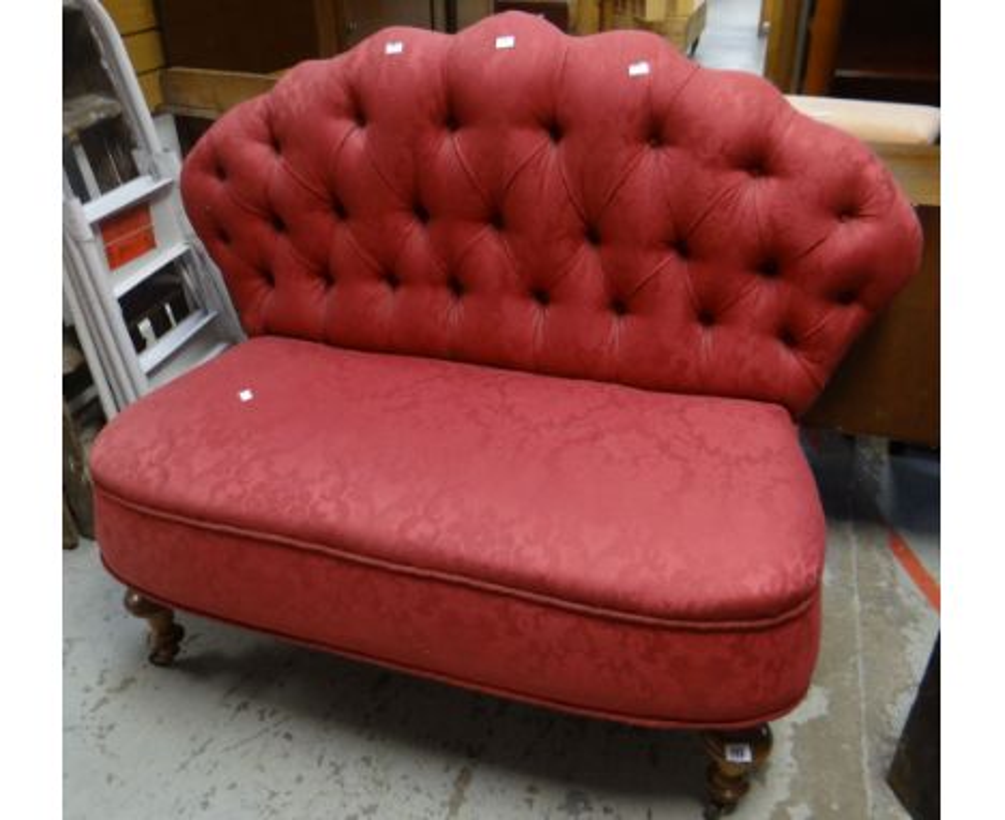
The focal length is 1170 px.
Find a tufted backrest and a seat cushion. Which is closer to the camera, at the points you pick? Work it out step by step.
Tufted backrest: at (550, 213), depth ≈ 188.2 cm
Seat cushion: at (479, 524), depth ≈ 159.6 cm
Comparison: 159.6 < 188.2
Closer: seat cushion
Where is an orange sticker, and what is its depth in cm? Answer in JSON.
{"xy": [127, 237], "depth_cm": 228.9}
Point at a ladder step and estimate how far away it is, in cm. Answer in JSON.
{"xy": [123, 196], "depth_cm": 224.1}
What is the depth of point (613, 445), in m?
1.725
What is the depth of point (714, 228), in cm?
180.7
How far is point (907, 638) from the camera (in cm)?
197.2
